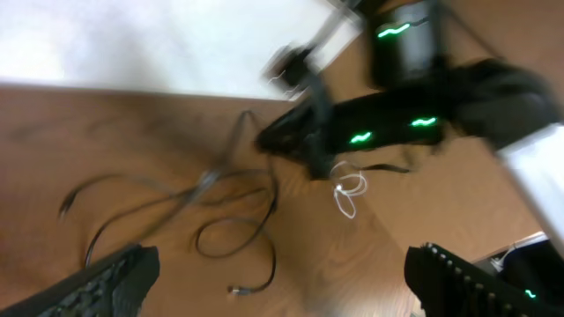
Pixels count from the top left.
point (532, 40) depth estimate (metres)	0.735
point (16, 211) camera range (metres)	0.352
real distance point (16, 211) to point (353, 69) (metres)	0.961
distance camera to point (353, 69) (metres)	1.015
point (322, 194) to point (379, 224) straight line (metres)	0.295
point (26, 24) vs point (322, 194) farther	point (322, 194)
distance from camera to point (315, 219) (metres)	0.777
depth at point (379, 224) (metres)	1.028
